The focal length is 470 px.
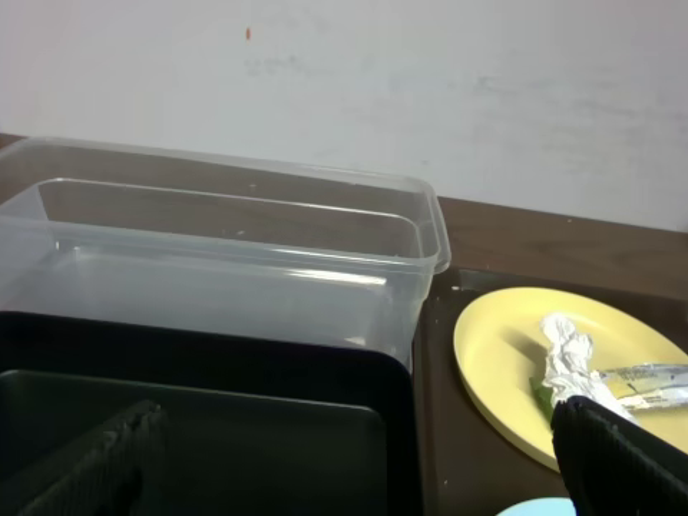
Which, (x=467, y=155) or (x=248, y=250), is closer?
(x=248, y=250)

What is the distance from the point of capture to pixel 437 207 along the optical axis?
0.323 meters

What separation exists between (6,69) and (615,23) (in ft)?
2.356

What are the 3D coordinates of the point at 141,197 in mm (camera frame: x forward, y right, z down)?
(407, -175, -53)

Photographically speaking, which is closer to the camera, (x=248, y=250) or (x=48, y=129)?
(x=248, y=250)

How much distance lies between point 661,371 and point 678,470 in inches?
11.34

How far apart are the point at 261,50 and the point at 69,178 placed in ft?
0.872

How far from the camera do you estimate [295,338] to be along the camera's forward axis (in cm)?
31.1

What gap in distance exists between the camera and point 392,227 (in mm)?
382

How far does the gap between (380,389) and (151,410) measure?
215 millimetres

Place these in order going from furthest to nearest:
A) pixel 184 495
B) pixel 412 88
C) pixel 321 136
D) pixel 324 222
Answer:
1. pixel 321 136
2. pixel 412 88
3. pixel 324 222
4. pixel 184 495

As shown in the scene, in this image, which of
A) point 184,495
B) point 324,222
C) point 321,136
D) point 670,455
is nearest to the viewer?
point 670,455

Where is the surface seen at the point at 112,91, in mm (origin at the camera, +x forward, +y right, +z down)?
(587, -288, -208)

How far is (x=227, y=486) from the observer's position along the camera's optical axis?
247 mm

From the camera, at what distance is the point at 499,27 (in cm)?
49.9

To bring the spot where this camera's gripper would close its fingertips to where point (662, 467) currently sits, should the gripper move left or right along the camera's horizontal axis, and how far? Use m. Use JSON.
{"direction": "right", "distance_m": 0.042}

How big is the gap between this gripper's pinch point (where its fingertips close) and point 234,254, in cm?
18.2

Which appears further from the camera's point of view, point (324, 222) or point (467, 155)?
point (467, 155)

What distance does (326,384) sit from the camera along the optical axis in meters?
0.296

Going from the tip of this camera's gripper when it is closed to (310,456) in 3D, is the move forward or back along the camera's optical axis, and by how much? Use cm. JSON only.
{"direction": "forward", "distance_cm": 17.1}

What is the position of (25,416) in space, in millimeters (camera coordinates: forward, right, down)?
(274, -185, 92)

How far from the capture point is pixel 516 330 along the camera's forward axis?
1.227ft

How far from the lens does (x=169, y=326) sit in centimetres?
31.0

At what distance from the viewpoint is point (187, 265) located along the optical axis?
0.279m

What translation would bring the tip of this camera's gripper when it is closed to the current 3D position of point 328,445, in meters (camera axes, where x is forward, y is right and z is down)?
(0.178, -0.011, 0.076)

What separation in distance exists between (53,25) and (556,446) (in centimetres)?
67.8

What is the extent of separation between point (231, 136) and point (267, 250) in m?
0.381
